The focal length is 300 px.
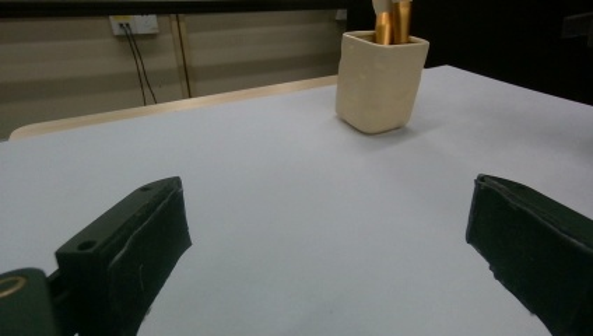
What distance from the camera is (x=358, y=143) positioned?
0.364 meters

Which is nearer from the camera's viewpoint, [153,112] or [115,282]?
[115,282]

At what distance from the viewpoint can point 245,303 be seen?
7.49 inches

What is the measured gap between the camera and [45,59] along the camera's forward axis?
1.141 meters

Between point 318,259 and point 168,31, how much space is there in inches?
56.01

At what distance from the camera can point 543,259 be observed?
71mm

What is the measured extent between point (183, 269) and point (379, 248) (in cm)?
14.3

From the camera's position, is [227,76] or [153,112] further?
[227,76]

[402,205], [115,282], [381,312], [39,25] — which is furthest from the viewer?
[39,25]

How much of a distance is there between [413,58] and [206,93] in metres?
1.396

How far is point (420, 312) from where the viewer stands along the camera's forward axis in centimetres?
18.9

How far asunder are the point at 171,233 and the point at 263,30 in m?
1.672

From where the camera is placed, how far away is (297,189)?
28.7 cm

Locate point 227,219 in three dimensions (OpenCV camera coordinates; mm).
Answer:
(-58, 42, 250)

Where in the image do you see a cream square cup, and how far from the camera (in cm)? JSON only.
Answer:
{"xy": [381, 83], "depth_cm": 34.0}

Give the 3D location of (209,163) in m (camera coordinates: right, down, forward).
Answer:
(-0.092, -0.006, 0.318)

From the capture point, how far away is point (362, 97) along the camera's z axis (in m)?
0.358

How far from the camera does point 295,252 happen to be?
0.225 m
